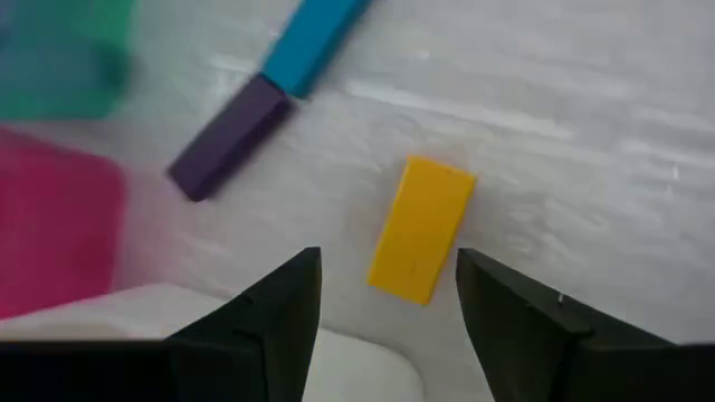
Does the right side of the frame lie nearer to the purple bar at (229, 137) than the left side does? No.
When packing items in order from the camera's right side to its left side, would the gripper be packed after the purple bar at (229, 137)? No.
